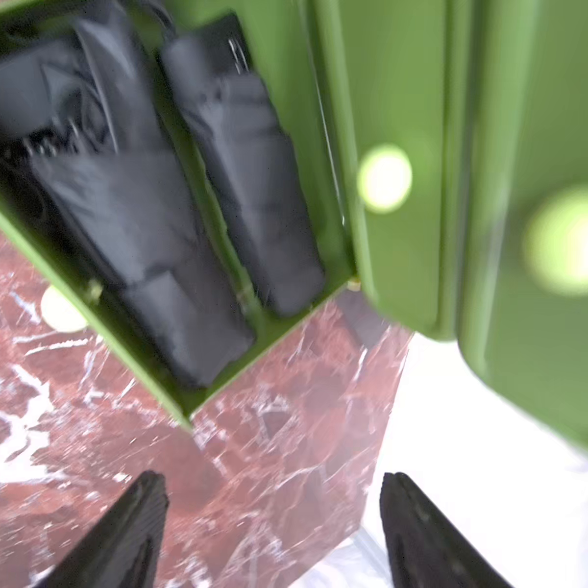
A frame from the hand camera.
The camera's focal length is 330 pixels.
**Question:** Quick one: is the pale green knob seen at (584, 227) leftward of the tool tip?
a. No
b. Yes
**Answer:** a

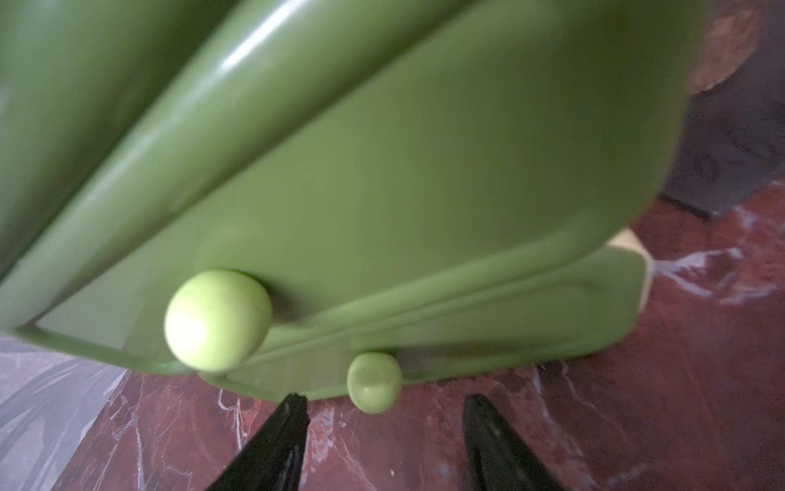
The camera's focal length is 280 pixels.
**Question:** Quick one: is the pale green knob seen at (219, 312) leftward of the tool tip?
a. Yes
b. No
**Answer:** a

